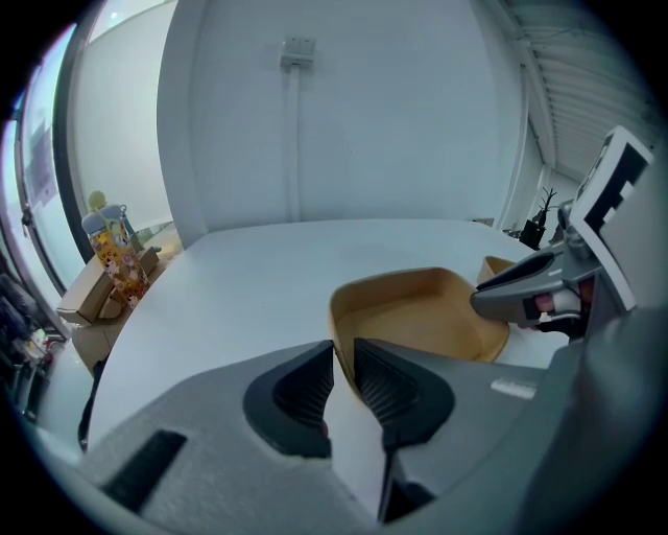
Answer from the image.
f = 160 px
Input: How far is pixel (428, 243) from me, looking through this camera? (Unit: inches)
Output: 14.9 in
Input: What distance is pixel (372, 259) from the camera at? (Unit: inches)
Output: 12.1 in
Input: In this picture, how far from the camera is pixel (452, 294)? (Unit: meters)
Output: 0.169 m
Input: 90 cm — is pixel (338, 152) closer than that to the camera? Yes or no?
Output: yes
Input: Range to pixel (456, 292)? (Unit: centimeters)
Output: 16.5 cm
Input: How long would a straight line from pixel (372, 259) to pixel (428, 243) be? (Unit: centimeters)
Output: 18.9 cm
